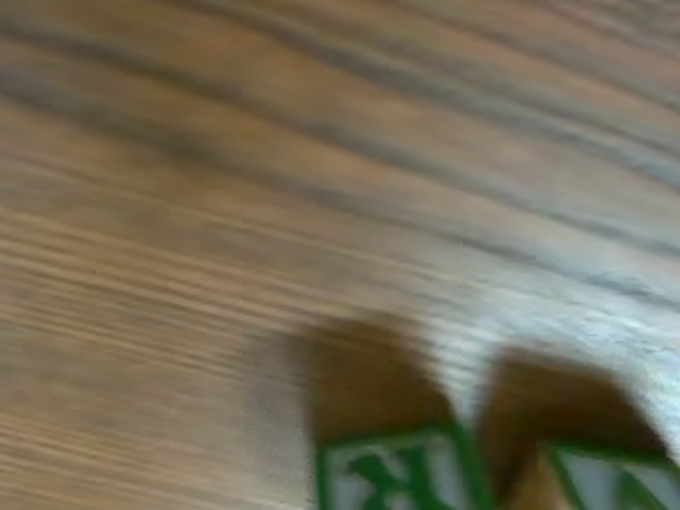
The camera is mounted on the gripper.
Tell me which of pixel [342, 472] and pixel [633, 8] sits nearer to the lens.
The nearer one is pixel [633, 8].
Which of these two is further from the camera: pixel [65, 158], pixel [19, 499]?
Pixel [19, 499] is the more distant one.
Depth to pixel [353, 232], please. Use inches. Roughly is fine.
Around 5 inches.
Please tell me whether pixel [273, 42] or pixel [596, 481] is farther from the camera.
That would be pixel [596, 481].
